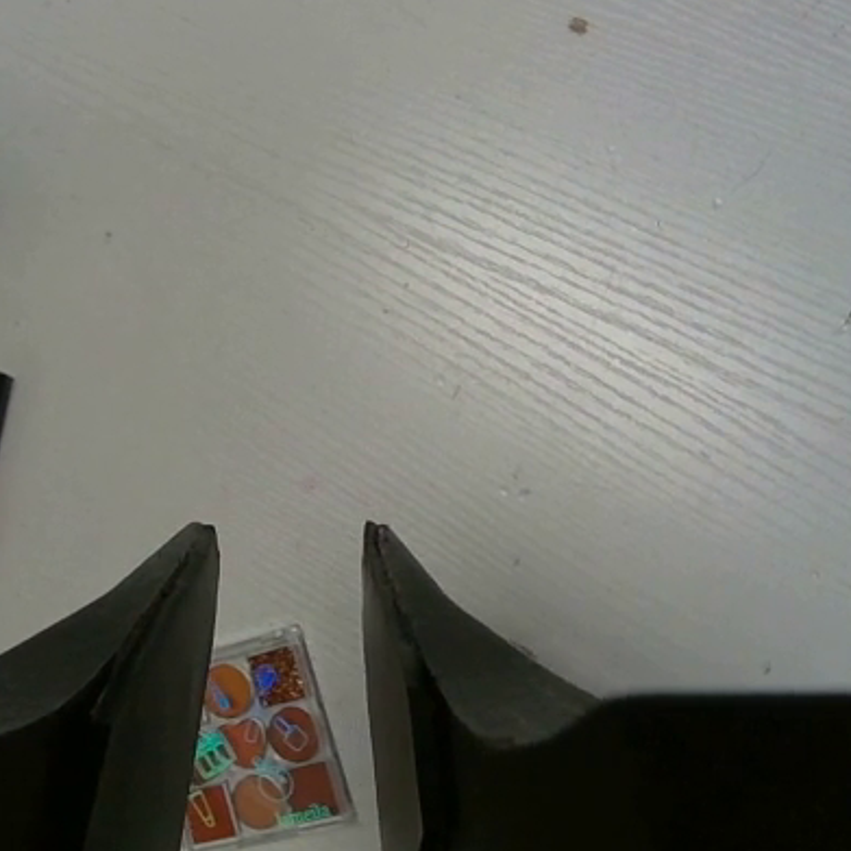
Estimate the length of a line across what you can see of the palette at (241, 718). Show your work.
Actual size ≈ 6.9 cm
Edge pixels: (224, 648), (271, 836)
Apparent size = √((271 − 224)² + (836 − 648)²) = 194 px
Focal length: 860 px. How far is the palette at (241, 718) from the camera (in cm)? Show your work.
Depth = focal length × actual size / apparent size = 860 × 6.9 / 194 = 30.6 cm
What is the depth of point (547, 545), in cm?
28.2
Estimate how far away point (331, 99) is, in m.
0.309
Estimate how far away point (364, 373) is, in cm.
30.3
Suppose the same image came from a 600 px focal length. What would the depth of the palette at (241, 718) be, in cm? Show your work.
Depth = focal length × actual size / apparent size = 600 × 6.9 / 194 = 21.3 cm
